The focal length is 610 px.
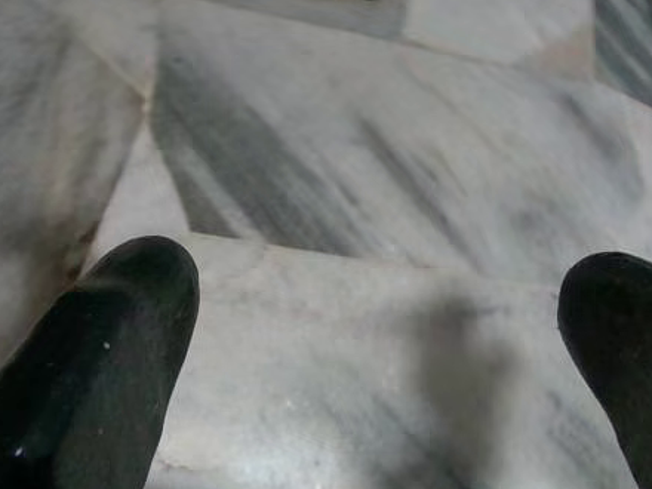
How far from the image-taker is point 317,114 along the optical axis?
0.786 metres

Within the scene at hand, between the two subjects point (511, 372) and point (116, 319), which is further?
point (511, 372)

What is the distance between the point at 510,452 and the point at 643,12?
2.297ft

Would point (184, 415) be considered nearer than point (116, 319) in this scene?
No

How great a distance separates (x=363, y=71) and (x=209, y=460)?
0.521 m

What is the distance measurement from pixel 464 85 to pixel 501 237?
0.223 m

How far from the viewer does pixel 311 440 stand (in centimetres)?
67.2

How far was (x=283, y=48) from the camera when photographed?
80.9 cm

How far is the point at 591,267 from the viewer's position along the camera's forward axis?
9.3 centimetres

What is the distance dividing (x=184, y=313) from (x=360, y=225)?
0.658 metres

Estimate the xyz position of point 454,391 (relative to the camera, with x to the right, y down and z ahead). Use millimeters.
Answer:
(151, 172, 713)

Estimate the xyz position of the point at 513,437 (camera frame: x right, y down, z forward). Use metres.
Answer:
(0.220, 0.226, 0.710)

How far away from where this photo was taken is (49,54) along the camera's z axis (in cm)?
77.4

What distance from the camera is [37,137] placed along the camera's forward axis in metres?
0.722

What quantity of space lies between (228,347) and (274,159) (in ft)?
0.780

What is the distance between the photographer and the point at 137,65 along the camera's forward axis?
2.554ft

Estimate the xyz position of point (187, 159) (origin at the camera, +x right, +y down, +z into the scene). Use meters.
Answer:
(-0.167, -0.105, 0.738)

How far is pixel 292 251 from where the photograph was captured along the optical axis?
72.5 cm

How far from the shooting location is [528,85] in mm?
848

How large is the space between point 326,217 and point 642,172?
466 mm

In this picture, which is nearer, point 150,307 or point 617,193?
point 150,307
